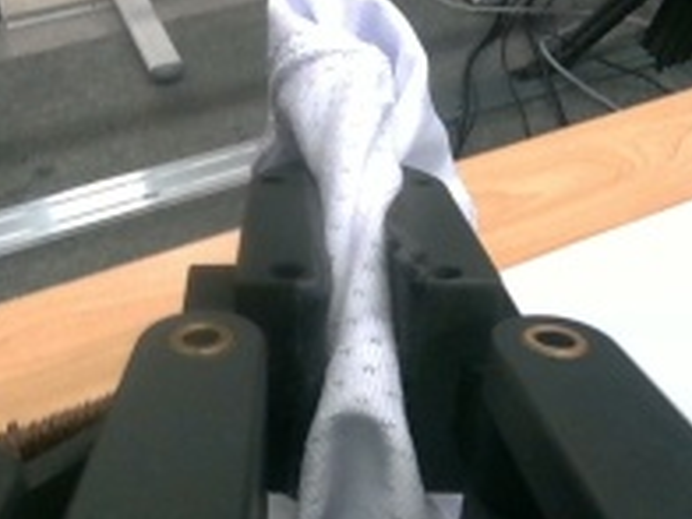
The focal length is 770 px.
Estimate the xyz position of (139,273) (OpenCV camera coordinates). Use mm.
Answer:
(-120, 8, 436)

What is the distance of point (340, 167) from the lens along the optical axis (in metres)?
0.10

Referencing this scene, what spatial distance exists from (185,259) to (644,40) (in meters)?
1.57

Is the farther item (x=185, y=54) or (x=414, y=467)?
(x=185, y=54)

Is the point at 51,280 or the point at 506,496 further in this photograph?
the point at 51,280

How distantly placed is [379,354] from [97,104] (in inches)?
58.02

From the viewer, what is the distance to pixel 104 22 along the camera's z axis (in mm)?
1606

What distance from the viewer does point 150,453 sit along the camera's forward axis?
6.2cm

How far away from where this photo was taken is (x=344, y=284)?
9.7 centimetres

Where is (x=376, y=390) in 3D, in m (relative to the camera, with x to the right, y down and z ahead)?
(0.003, 0.015, 0.087)

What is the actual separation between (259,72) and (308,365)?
1.55 meters

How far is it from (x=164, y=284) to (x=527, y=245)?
0.23m

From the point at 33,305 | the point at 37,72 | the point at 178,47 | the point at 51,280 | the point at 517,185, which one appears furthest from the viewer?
the point at 178,47

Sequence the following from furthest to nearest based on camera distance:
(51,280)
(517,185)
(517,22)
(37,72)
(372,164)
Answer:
(517,22) → (37,72) → (51,280) → (517,185) → (372,164)

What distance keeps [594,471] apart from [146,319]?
1.242 ft

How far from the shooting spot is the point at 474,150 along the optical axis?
4.919ft

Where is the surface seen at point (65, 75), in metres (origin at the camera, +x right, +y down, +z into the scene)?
(-0.553, -0.360, 1.483)

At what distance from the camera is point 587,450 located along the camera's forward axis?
6.5cm

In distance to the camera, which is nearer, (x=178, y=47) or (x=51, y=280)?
(x=51, y=280)

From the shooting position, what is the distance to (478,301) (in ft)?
0.28

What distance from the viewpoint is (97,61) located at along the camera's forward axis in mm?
1527

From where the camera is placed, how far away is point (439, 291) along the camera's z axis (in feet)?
0.28

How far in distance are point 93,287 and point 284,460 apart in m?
0.36
